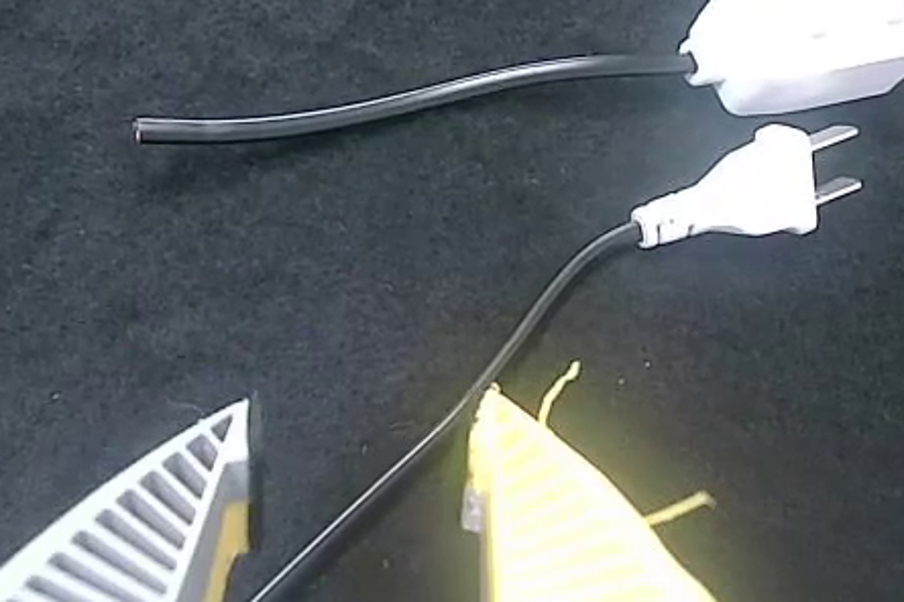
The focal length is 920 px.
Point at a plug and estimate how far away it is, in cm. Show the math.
Location: (760, 192)
Opposite edges: (742, 147), (750, 234)
Size in the image = √((750 − 742)² + (234 − 147)²) = 87 px
True size ≈ 1.8 cm
Depth = focal length × true size / size in the image = 920 × 1.8 / 87 = 19.0 cm
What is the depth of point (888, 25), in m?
0.211
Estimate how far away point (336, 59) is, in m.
0.206
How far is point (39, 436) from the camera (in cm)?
16.3
